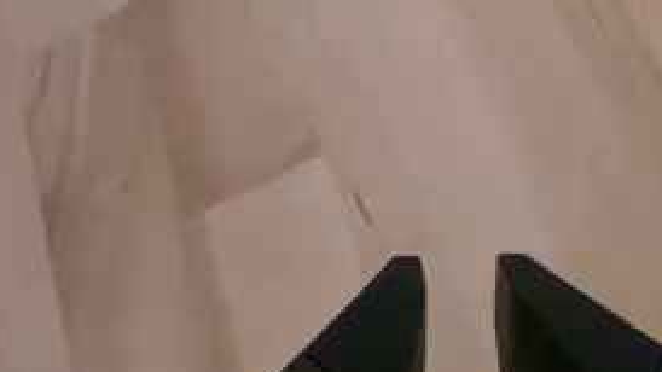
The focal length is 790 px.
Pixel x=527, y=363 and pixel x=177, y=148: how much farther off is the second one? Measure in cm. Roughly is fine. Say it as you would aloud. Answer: Fifteen centimetres.
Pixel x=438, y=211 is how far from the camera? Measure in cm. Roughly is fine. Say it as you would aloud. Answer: Twenty-one centimetres.
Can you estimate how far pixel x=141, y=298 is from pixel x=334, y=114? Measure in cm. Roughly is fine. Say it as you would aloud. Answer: Eight centimetres.
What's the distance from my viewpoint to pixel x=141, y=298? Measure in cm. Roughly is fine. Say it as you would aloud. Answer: Twenty-three centimetres.
